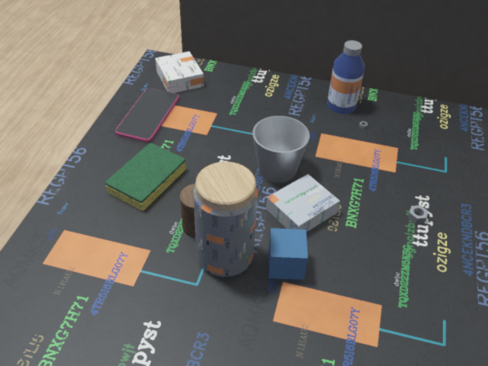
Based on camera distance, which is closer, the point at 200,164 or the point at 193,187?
the point at 193,187

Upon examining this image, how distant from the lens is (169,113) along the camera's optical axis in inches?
40.06

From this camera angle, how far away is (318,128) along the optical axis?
100.3 cm

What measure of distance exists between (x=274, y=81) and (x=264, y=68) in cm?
31.9

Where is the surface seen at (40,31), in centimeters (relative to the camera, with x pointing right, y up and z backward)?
(-88.3, 65.5, -239.9)

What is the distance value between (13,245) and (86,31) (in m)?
1.815

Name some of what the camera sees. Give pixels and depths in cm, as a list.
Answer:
- box (179, 72): 105.8 cm
- jar (225, 218): 67.6 cm

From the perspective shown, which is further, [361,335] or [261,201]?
[261,201]

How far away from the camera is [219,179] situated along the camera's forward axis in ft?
2.261

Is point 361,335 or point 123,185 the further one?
point 123,185

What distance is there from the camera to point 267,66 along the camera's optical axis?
1400 millimetres

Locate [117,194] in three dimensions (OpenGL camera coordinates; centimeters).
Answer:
(-19.7, -1.8, -86.0)

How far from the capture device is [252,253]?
2.535 ft

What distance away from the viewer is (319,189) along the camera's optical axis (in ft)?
2.805

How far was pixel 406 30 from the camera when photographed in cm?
124.0

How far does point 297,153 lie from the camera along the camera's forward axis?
0.852 m

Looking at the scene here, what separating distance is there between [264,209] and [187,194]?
0.445 ft

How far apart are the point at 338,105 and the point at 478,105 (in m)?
0.488
